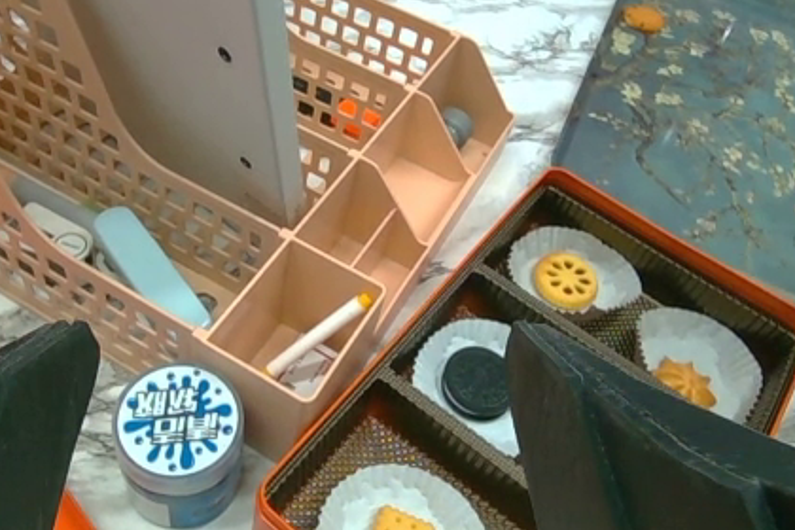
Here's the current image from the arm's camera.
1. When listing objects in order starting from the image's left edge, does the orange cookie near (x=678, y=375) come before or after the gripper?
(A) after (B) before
A
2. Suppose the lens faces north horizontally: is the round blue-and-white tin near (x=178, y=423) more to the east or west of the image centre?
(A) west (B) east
A
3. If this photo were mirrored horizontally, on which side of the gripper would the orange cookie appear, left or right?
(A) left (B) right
A
